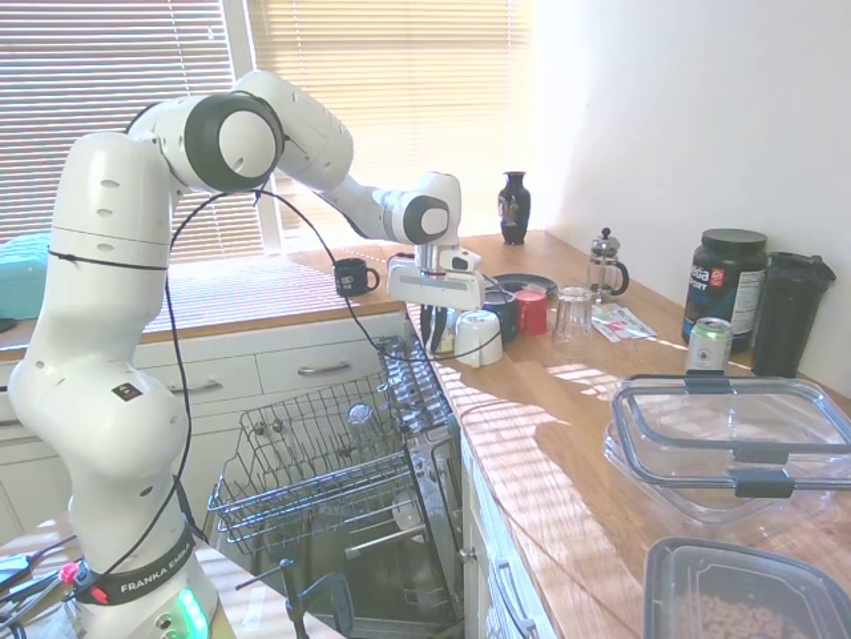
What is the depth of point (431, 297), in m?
1.030
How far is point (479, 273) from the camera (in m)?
1.002
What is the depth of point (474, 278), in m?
0.978
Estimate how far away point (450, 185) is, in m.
0.946
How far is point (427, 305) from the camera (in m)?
1.046
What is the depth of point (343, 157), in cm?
72.4
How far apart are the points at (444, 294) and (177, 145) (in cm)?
57.0
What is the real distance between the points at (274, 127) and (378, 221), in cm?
35.1
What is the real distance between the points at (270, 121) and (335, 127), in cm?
14.7
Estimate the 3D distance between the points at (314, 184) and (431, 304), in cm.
38.4
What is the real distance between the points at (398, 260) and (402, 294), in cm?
7.1
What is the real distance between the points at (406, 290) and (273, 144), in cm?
50.8
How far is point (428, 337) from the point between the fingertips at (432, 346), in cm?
2.6
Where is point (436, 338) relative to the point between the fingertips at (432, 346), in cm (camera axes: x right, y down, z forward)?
0.8, -1.7, -2.1
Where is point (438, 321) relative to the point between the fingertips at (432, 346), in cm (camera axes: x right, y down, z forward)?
1.0, -5.3, -3.3
